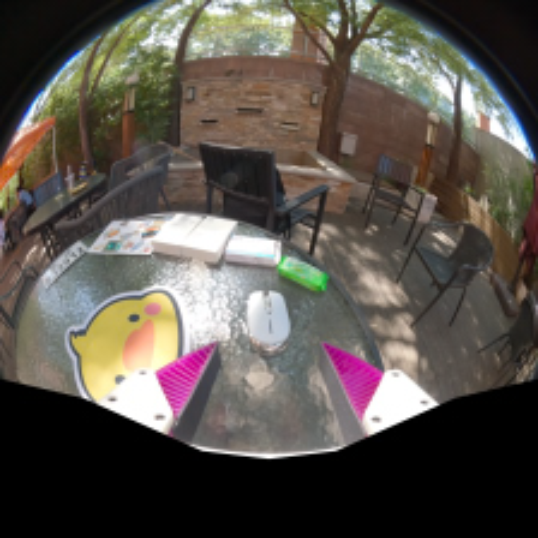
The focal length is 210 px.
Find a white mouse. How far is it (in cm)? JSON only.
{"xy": [267, 315], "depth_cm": 28.4}
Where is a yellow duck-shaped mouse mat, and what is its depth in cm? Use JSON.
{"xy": [126, 335], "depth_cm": 24.5}
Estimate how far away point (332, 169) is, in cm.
235.3
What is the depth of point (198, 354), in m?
0.13
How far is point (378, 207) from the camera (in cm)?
279.0
